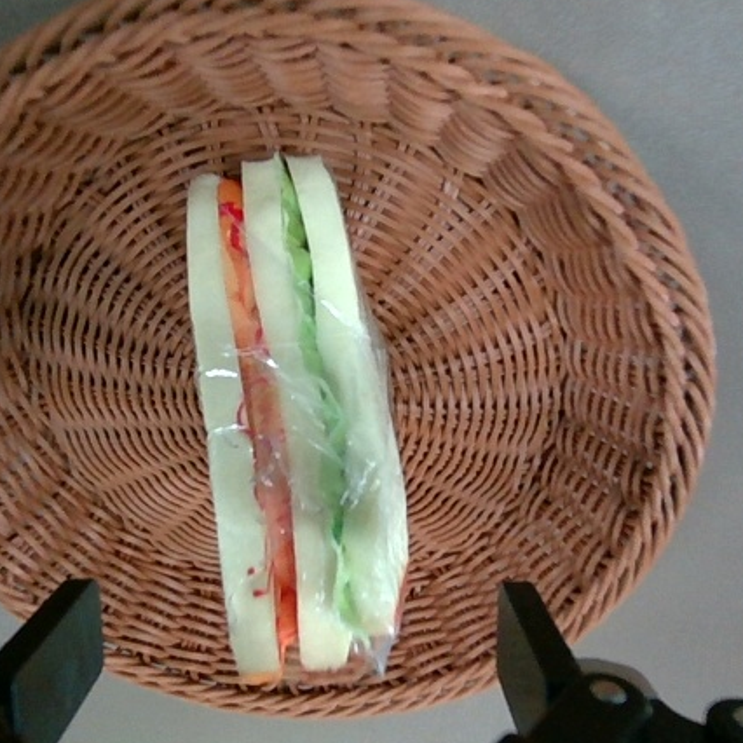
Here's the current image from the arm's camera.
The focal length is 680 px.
**How far is the sandwich located at (295,489) from where the fingertips are? Roughly is fine. Tell me briefly.**
The distance from the fingertips to the sandwich located at (295,489) is 3 centimetres.

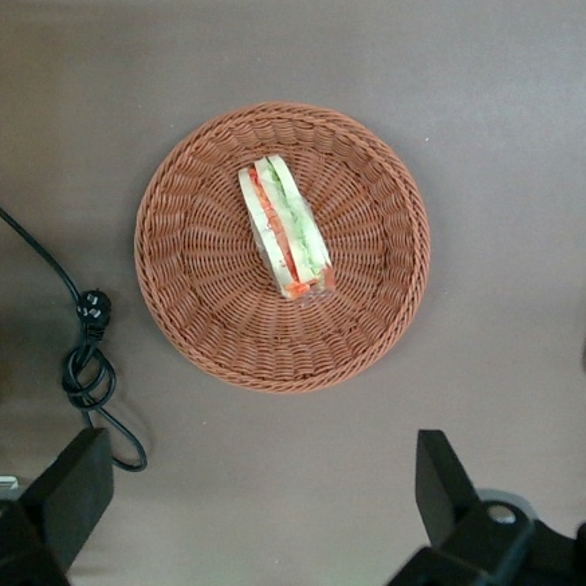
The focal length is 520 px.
**How far is the reddish-brown wicker basket located at (196,264) from where the fingertips are? Roughly is fine. Tell me briefly.**
The distance from the fingertips to the reddish-brown wicker basket located at (196,264) is 42 centimetres.

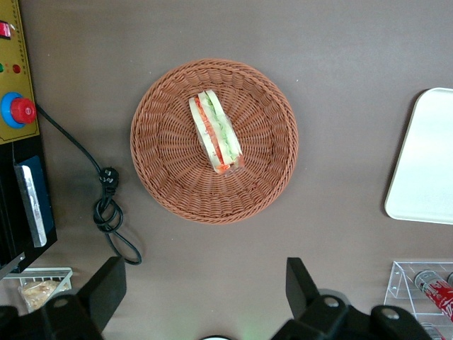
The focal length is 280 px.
**How far is the sandwich located at (216,133) from where the fingertips are? Roughly is fine. Tell me briefly.**
The distance from the fingertips to the sandwich located at (216,133) is 29 centimetres.

